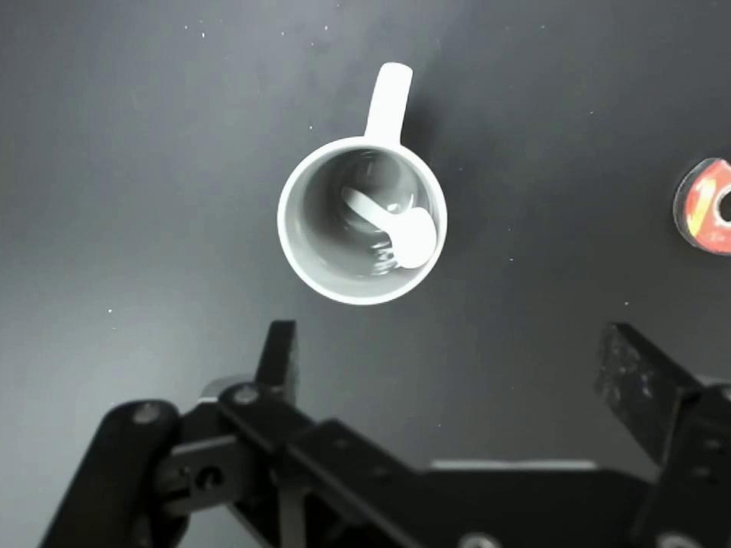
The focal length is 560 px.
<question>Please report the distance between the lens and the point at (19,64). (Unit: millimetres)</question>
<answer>396 mm</answer>
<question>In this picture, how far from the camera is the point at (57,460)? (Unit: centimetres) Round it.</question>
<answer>49 cm</answer>
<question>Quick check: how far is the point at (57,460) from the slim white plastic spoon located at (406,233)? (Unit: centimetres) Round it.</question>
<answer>41 cm</answer>
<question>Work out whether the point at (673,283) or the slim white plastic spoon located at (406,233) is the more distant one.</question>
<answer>the point at (673,283)</answer>
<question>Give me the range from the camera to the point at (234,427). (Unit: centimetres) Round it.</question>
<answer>11 cm</answer>
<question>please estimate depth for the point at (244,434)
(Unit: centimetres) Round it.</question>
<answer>10 cm</answer>
